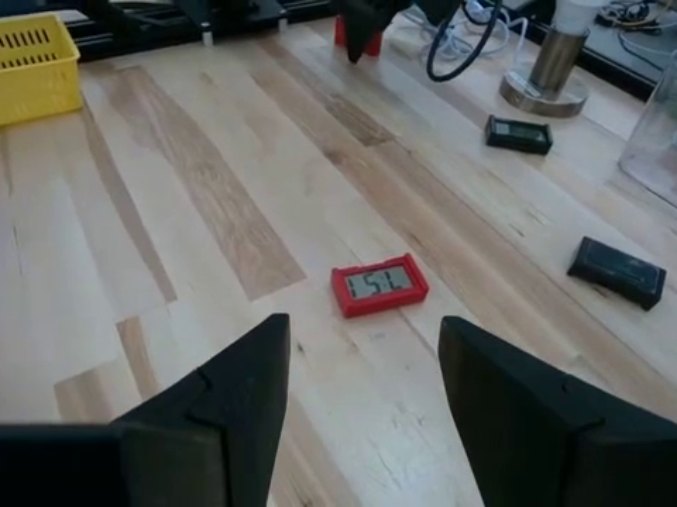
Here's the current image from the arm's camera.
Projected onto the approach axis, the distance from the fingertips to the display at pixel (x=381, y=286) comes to 0.196 metres.
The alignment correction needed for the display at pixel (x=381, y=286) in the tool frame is 0.029 metres to the right and 0.076 metres down.
